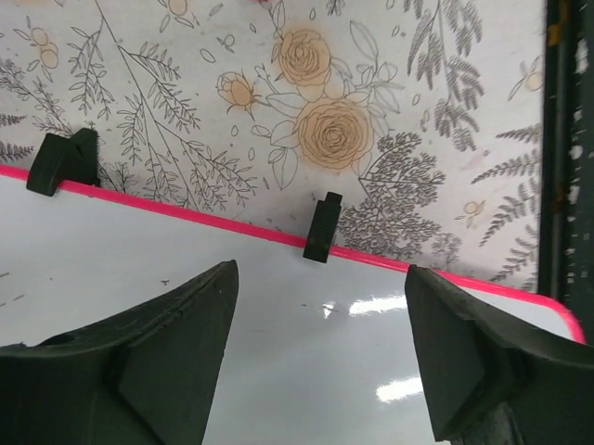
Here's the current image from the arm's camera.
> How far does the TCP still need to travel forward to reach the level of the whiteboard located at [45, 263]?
0.030 m
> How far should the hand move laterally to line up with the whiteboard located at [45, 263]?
0.137 m left
